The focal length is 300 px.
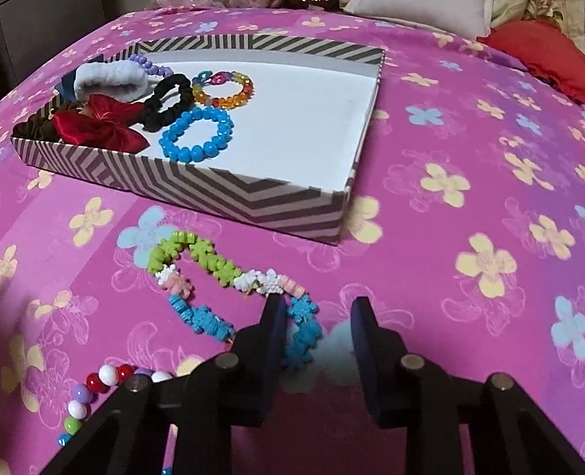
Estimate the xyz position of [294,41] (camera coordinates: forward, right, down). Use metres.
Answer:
(0.271, -0.001, -0.207)

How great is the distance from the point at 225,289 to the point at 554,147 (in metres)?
0.345

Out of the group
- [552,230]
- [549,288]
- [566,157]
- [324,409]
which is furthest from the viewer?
[566,157]

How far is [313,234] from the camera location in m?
0.148

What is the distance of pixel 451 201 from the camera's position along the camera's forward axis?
17.0 cm

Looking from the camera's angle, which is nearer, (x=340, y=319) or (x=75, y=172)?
(x=340, y=319)

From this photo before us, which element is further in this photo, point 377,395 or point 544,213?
point 544,213

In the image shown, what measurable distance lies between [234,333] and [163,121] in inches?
7.39

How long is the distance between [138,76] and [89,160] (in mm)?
145

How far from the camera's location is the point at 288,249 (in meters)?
0.152

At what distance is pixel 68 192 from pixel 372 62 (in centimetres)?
30.5

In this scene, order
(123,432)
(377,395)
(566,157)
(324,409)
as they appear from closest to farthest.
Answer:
1. (123,432)
2. (377,395)
3. (324,409)
4. (566,157)

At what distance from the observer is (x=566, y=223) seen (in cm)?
15.7

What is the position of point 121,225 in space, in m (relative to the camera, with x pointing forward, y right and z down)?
(0.164, -0.106, -0.007)

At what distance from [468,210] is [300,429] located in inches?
6.17

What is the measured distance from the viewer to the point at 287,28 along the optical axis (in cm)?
41.8

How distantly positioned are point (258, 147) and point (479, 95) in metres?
0.276

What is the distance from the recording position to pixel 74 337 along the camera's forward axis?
0.120 m

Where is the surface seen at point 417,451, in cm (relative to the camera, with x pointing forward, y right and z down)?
(5.0, 2.6, 4.8)

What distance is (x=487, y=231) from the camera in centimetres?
15.6

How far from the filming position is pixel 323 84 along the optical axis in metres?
0.262

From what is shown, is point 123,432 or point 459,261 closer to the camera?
point 123,432

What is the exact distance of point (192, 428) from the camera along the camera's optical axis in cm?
5.4
